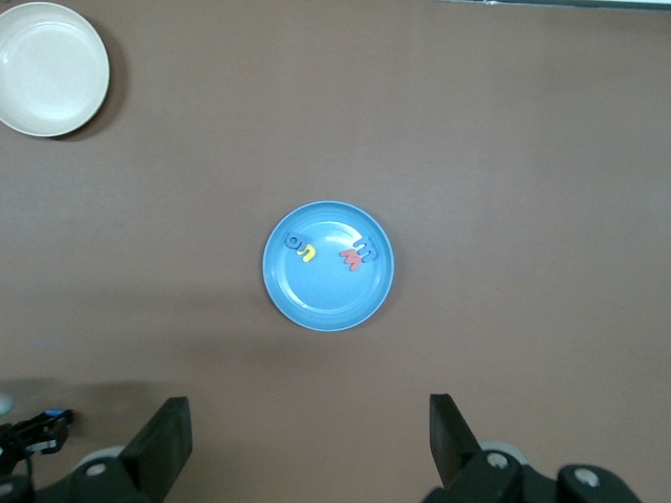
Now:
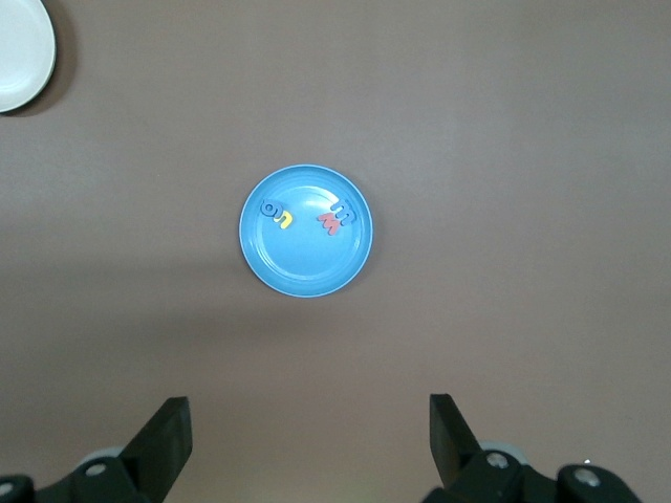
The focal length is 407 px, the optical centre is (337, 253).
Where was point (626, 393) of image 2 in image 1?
[649, 456]
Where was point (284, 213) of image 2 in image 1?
[308, 246]
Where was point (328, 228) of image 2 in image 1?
[350, 264]
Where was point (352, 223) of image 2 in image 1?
[374, 261]
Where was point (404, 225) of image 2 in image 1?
[424, 266]
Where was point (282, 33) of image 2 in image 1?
[318, 77]
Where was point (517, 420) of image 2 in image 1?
hidden
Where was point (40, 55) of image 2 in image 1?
[94, 85]
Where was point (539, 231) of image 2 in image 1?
[559, 280]
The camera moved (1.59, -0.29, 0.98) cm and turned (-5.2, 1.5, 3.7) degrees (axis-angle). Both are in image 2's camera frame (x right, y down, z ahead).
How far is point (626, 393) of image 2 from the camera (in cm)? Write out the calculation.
In image 1: (649, 456)
Lens distortion: small
Corrected for the turn = (649, 456) rotated by (5.2, -1.5, -3.7) degrees = (632, 390)
Shift in x = 632 − 626 = 6 px, too small to triangulate
Estimated depth ≈ 67.0 cm
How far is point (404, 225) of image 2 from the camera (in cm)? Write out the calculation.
In image 1: (424, 266)
Lens distortion: small
Corrected for the turn = (424, 266) rotated by (5.2, -1.5, -3.7) degrees = (413, 224)
Shift in x = 413 − 404 = 9 px, too small to triangulate
Estimated depth ≈ 62.6 cm
